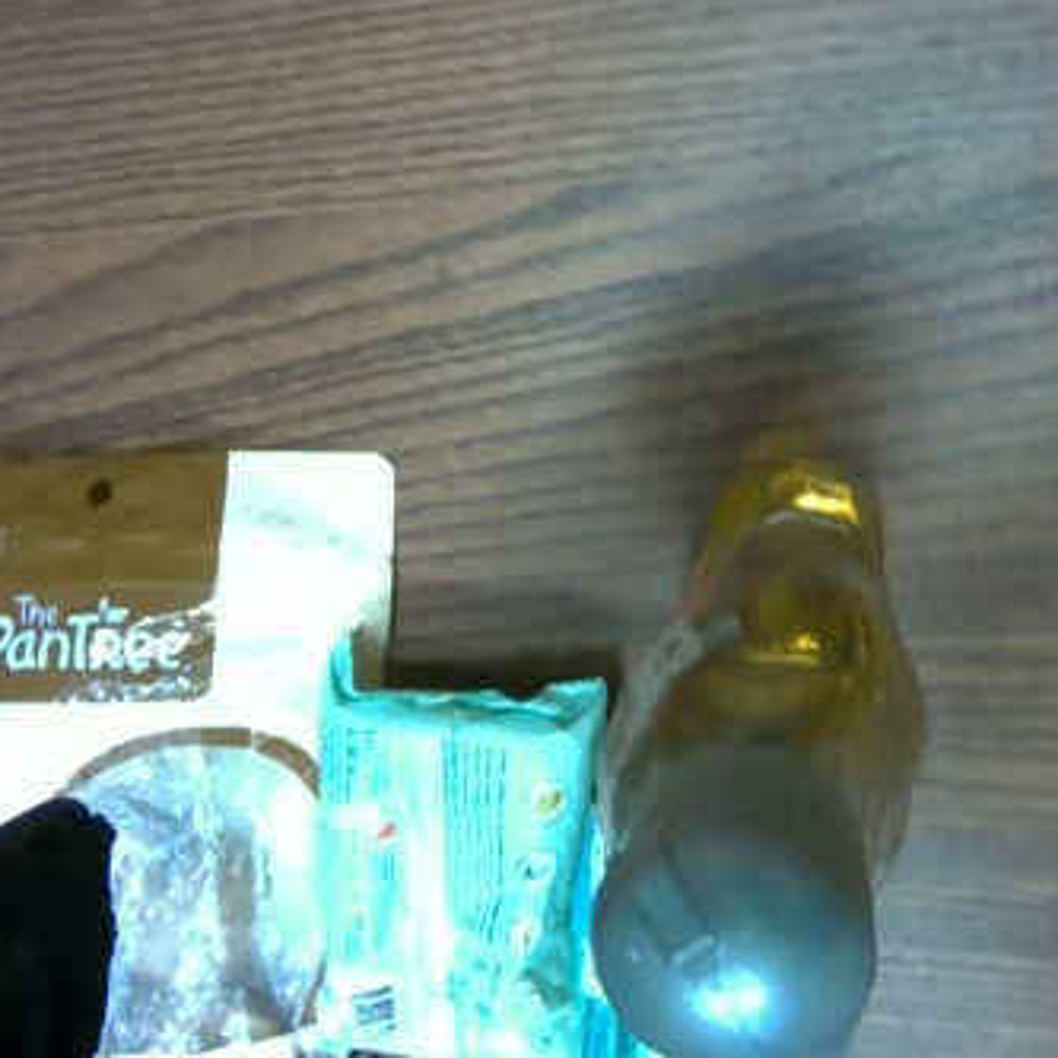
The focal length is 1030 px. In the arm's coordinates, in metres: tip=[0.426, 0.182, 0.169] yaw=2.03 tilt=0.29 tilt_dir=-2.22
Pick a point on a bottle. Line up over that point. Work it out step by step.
Bottle: at (745, 929)
Spot straight below the gripper: (677, 745)
Offset right in the image ≈ 0.009 m
Offset up in the image ≈ -0.012 m
Image right, in the arm's axes = (cos(yaw), sin(yaw)) = (cos(2.03), sin(2.03)) = (-0.443, 0.896)
Image up, in the arm's axes = (-sin(yaw), cos(yaw)) = (-0.896, -0.443)
Move = offset right × image right + offset up × image up = 0.009 × (-0.443, 0.896) + (-0.012) × (-0.896, -0.443) = (0.007, 0.013) m
Target = tip + move = (0.426, 0.182) + (0.007, 0.013) = (0.433, 0.195) m
Distance to move = √(0.007² + 0.013²) = 0.015 m
Lined up before moving (within 0.02 m)? 0.015 < 0.02, so yes
